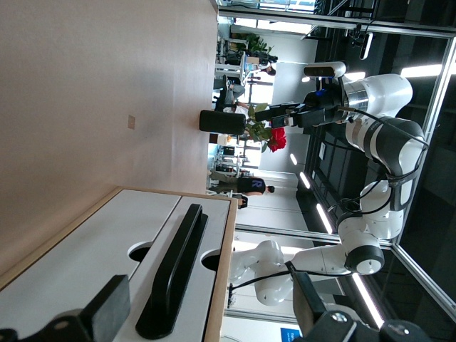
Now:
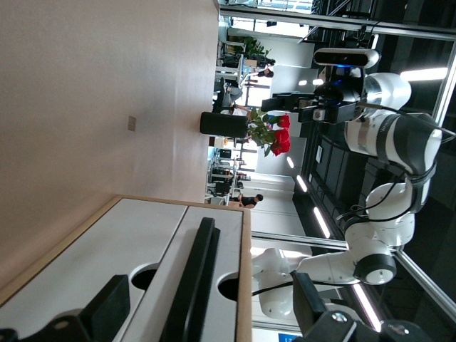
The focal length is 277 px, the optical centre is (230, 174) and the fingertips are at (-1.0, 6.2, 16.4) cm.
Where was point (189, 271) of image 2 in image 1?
[175, 245]
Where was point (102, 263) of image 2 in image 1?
[104, 242]
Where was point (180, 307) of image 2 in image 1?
[164, 270]
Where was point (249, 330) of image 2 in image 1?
[224, 293]
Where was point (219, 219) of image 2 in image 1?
[207, 207]
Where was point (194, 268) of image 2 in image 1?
[179, 243]
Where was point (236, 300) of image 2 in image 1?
[215, 270]
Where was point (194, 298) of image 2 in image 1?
[176, 264]
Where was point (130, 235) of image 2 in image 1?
[129, 220]
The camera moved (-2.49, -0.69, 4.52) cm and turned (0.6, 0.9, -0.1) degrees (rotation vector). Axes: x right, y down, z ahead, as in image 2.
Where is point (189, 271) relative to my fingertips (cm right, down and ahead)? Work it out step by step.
Match in image 1: (175, 245)
Lens distortion: small
With the camera's turn undone = (175, 245) rotated by (-0.6, -0.9, 0.1) degrees = (170, 248)
Parallax in y = 248 - 271 = -23 px
Pixels from centre = 248 - 174 = 74 px
Depth = (focal length * move down - pixels from centre * move ahead) / parallax = (277 * (-0.69) - 74 * 4.52) / (-23) = (-191.13 - 334.48) / (-23) = -525.61 / (-23) = 22.9 cm
Right of the camera = (x - centre x) * depth / focal length = (189 - 230) * 22.9 / 277 = -3.4 cm
Down from the camera = (y - centre y) * depth / focal length = (271 - 174) * 22.9 / 277 = 8.0 cm
Offset = (right, down, depth) - fingertips = (-3.4, 8.0, 22.9) - (-1.0, 6.2, 16.4) = (-2.4, 1.8, 6.5) cm
Would closing now pinch that exact spot? no
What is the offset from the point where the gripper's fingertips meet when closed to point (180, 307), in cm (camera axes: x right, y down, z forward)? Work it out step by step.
Match in image 1: (164, 270)
Lens distortion: small
With the camera's turn undone = (164, 270) rotated by (-0.6, -0.9, 0.1) degrees = (159, 274)
Parallax in y = 274 - 307 = -33 px
Pixels from centre = 274 - 174 = 100 px
Depth = (focal length * move down - pixels from centre * move ahead) / parallax = (277 * (-0.69) - 100 * 4.52) / (-33) = (-191.13 - 452) / (-33) = -643.13 / (-33) = 19.5 cm
Right of the camera = (x - centre x) * depth / focal length = (180 - 230) * 19.5 / 277 = -3.5 cm
Down from the camera = (y - centre y) * depth / focal length = (307 - 174) * 19.5 / 277 = 9.4 cm
Offset = (right, down, depth) - fingertips = (-3.5, 9.4, 19.5) - (-1.0, 6.2, 16.4) = (-2.5, 3.2, 3.1) cm
Would closing now pinch that exact spot? no
